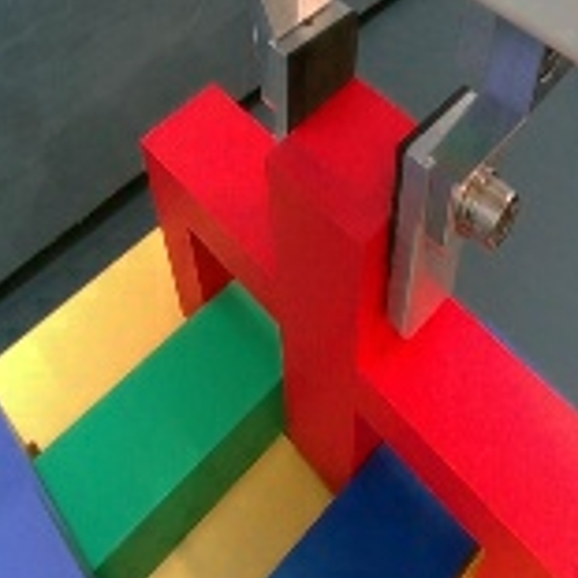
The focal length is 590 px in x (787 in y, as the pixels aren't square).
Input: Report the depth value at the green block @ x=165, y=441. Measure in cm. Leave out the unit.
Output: 18.7
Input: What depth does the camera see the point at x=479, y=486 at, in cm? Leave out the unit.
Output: 12.5
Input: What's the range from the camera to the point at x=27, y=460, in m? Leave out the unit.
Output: 0.170
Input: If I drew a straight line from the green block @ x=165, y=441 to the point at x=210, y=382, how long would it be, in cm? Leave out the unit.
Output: 2.1
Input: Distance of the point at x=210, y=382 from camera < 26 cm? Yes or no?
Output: Yes
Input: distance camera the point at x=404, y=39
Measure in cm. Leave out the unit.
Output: 42.3
